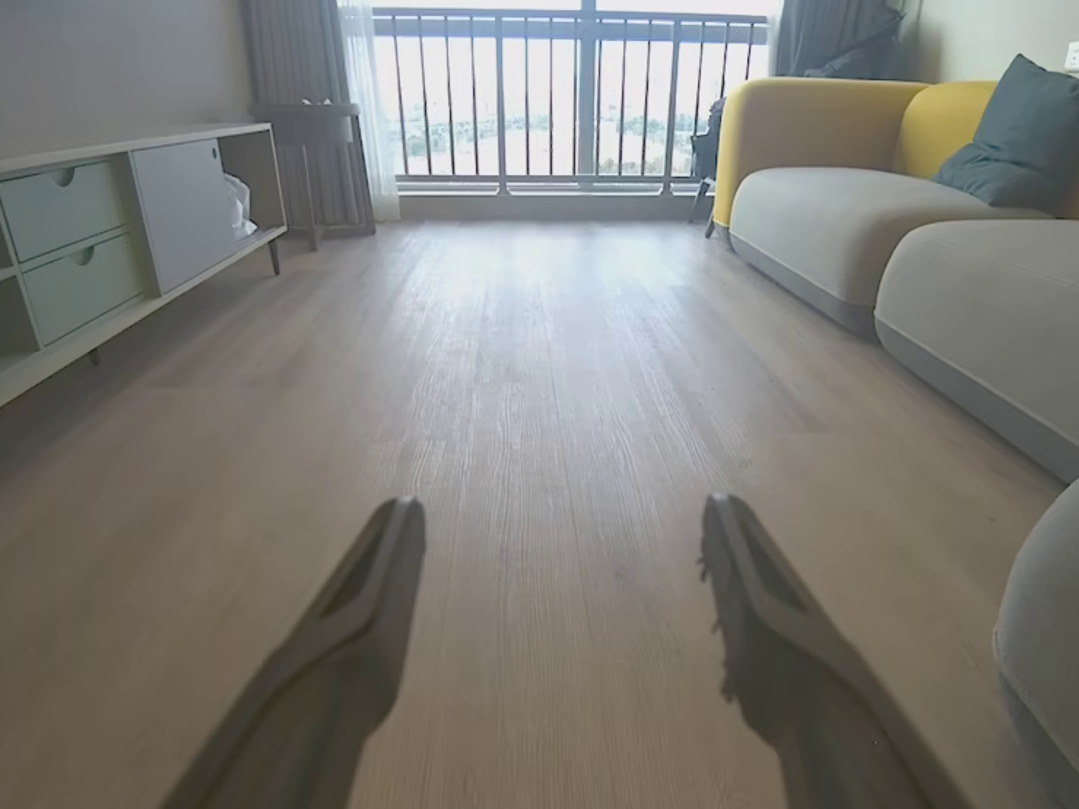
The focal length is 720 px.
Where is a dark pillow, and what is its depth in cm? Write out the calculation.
Location: (1014, 170)
Edges: (993, 204), (1051, 72)
Apparent span = sqrt((1051 - 993)**2 + (204 - 72)**2) = 144 px
Physical span ~ 35.9 cm
Depth = focal length * physical span / apparent span = 720 * 35.9 / 144 = 179.5 cm
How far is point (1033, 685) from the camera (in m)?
0.628
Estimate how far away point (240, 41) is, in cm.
286.8
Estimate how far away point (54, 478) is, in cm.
118.2
